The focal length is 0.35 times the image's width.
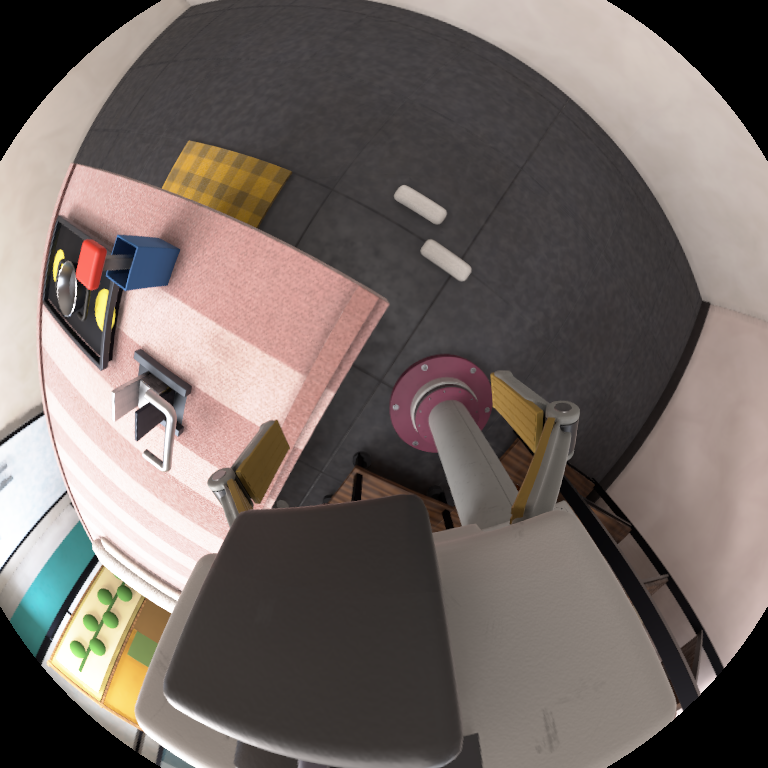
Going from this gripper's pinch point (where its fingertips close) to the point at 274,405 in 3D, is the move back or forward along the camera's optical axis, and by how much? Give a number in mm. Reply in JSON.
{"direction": "forward", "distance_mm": 195}

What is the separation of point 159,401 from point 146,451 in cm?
12.5

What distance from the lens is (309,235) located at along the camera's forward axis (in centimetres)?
93.6

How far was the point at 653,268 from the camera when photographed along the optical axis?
934 millimetres

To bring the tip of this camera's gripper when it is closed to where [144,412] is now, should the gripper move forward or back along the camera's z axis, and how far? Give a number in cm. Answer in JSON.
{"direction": "forward", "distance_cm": 10.6}

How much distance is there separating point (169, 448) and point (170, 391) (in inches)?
3.98

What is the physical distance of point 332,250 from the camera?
3.161ft

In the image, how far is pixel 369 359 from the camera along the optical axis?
1.131 metres

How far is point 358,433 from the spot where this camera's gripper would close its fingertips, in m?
1.116

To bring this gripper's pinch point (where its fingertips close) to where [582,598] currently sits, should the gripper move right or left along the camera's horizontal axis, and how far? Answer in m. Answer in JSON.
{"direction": "right", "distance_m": 0.032}

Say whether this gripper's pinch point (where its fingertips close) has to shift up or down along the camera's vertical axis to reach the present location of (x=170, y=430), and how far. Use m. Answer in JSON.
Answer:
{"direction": "down", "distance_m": 0.044}

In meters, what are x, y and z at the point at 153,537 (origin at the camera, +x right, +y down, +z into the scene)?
(-0.747, 0.498, 0.532)

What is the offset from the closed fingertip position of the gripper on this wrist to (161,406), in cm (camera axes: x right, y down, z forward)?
(-29.2, 1.0, 9.3)

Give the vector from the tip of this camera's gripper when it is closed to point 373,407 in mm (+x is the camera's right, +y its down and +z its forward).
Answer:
(-48, 88, 1040)

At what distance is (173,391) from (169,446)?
0.347ft

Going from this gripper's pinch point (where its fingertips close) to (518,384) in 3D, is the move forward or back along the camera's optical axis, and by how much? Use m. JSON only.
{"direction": "back", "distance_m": 0.035}

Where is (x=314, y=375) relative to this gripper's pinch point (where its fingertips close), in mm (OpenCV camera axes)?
(-90, -30, 167)

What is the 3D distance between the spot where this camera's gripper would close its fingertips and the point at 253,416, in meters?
0.285

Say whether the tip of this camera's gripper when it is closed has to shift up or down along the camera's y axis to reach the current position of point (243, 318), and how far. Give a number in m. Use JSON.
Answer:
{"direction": "up", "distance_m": 0.108}

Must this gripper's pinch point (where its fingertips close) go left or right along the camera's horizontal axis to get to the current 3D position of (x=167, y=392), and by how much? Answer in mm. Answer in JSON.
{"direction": "left", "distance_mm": 347}
